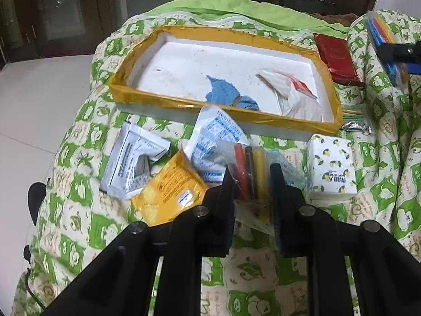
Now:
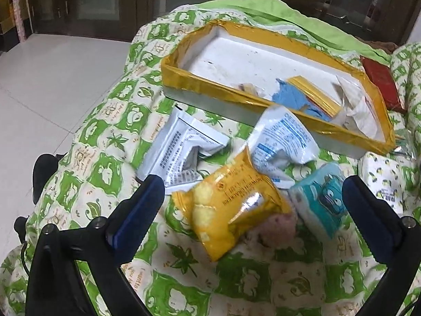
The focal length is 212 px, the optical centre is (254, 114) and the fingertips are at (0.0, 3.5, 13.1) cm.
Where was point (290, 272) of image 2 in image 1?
[239, 257]
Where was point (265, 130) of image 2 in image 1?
[202, 130]
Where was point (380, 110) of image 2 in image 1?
[329, 88]
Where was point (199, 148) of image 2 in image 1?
[146, 155]
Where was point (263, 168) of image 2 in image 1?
[202, 165]
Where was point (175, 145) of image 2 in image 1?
[128, 156]
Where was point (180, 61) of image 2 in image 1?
[128, 75]
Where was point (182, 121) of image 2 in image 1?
[132, 133]
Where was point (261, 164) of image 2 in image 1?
[199, 162]
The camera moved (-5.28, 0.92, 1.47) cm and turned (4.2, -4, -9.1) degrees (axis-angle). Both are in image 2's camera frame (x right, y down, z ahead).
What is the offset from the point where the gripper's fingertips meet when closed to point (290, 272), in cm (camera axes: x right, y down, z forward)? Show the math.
Match in image 1: (239, 257)
Lens distortion: too large to triangulate
Depth by eye ≈ 13.5 cm
Right of the camera ≈ 3.0 cm
Down from the camera ≈ 12.7 cm
From the fingertips = (right, down, depth) - fingertips = (3.0, 12.7, 13.5) - (0.0, 3.5, 13.1) = (3.0, 9.2, 0.4) cm
Between the fingers? no
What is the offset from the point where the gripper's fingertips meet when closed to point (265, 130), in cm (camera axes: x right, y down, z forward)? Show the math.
Match in image 1: (202, 130)
Lens distortion: small
With the camera's turn undone = (202, 130) rotated by (-4.2, 4, 9.1) degrees = (214, 138)
Parallax in x = 214 - 265 = -51 px
Pixels from centre = 214 - 254 = -40 px
Depth = (focal length * move right - pixels from centre * move ahead) / parallax = (212 * (-5.28) - (-40) * 1.47) / (-51) = (-1119.36 - (-58.8)) / (-51) = -1060.56 / (-51) = 20.8 cm
Right of the camera = (x - centre x) * depth / focal length = (265 - 254) * 20.8 / 212 = 1.1 cm
Down from the camera = (y - centre y) * depth / focal length = (130 - 114) * 20.8 / 212 = 1.6 cm
From the fingertips = (right, down, depth) - fingertips = (1.1, 1.6, 20.8) - (0.0, 3.5, 13.1) = (1.1, -1.9, 7.7) cm
Between the fingers? no
